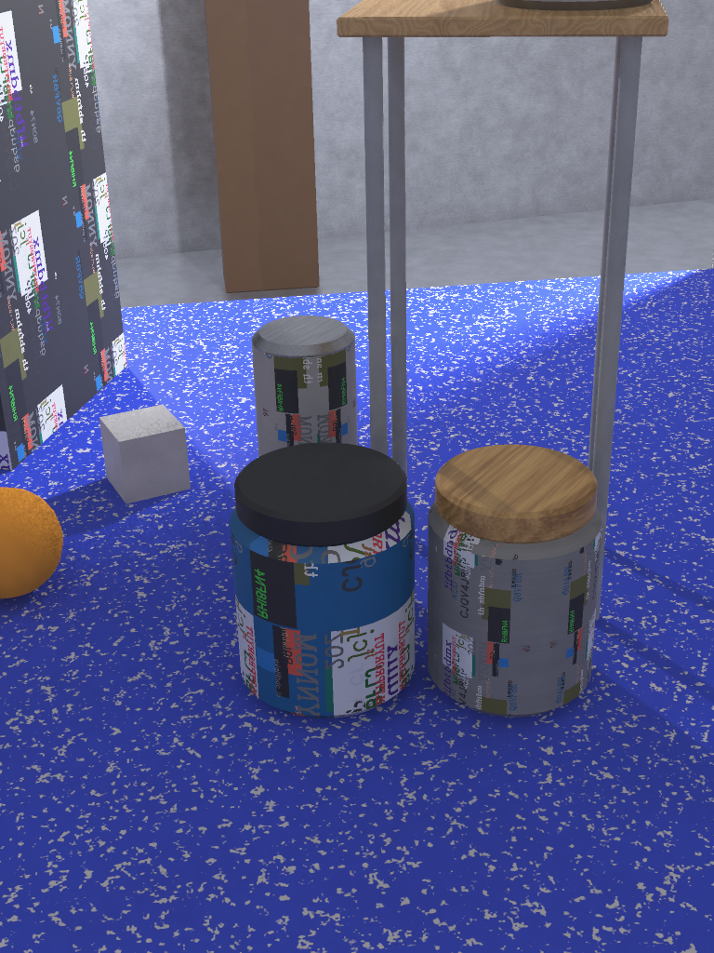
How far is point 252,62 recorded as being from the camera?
3220 millimetres

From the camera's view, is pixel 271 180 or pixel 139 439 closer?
pixel 139 439

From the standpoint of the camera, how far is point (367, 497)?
21.29 inches

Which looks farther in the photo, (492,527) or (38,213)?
(38,213)

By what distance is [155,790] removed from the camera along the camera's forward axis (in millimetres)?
533

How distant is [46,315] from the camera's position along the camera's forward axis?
838 millimetres

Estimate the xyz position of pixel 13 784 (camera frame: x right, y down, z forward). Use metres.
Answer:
(-0.147, 0.131, 0.538)

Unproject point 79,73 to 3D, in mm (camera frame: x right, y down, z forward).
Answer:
(-188, -273, 854)

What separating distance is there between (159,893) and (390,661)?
147 millimetres

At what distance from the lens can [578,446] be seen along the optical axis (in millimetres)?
827

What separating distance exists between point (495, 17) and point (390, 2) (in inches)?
2.93

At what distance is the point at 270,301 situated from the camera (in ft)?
3.632

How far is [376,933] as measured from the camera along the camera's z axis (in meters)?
0.460

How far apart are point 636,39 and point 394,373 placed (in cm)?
22.6

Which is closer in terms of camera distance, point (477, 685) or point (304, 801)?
point (304, 801)

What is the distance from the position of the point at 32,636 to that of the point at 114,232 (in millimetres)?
3269

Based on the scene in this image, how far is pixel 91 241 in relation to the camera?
0.894m
